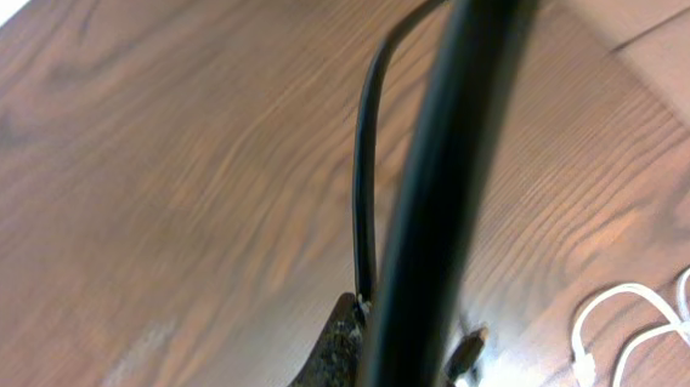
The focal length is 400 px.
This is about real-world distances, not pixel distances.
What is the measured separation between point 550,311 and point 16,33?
54.7cm

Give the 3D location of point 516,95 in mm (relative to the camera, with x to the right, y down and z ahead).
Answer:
(158, -90, 354)

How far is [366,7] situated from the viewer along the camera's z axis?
36.0 centimetres

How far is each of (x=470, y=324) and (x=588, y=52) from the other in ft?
0.896

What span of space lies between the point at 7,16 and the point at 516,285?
0.522m

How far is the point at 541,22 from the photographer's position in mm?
356

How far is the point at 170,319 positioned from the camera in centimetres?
35.3

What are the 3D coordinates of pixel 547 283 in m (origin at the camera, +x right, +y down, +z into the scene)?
(0.182, 0.081, 0.348)

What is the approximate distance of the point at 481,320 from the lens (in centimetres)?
34.8

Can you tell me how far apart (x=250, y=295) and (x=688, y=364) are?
1.303 feet

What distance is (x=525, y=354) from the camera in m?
0.346

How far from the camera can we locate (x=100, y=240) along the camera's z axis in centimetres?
35.7

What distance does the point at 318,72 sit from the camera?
0.358 meters

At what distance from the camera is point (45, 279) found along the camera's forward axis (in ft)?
1.171

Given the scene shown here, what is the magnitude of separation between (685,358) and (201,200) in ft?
1.503

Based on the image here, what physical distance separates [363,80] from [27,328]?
0.370 metres

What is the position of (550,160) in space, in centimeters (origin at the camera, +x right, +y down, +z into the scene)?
(18.8, -3.0, 35.1)

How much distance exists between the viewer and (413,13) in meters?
0.359
